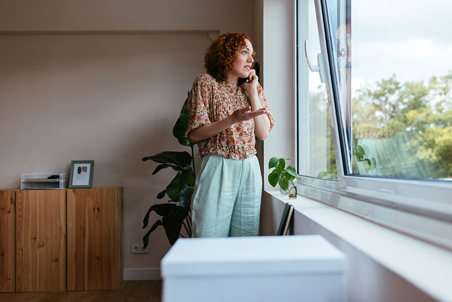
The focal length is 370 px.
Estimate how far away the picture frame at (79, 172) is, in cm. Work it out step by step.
Edge pixels: (81, 160), (81, 188)
True span ~ 26.0 cm
Span in pixels = 188 - 160 = 28 px
Distance from the camera = focal length * true span / span in pixels = 370 * 26.0 / 28 = 343.6 cm
